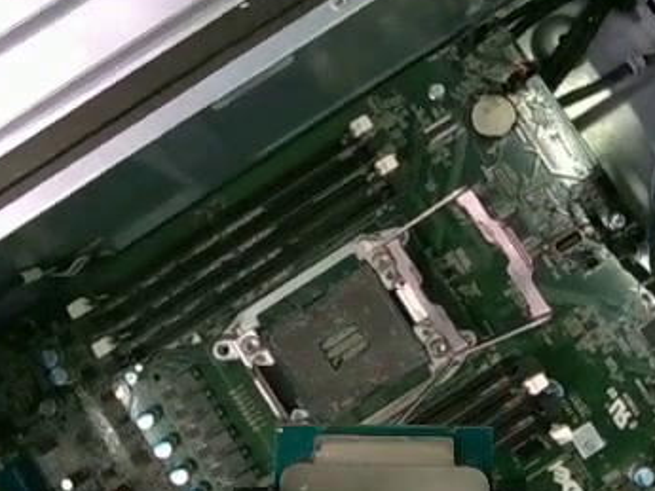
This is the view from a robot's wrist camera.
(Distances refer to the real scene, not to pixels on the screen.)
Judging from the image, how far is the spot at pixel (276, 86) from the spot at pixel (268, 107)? 1.8 centimeters
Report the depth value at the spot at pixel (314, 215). 34.2 centimeters
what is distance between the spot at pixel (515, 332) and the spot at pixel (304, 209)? 11.0 centimeters
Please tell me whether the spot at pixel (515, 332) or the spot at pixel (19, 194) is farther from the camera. The spot at pixel (515, 332)
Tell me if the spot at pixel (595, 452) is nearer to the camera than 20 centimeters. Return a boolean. False
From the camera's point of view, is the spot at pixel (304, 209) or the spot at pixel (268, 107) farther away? The spot at pixel (304, 209)
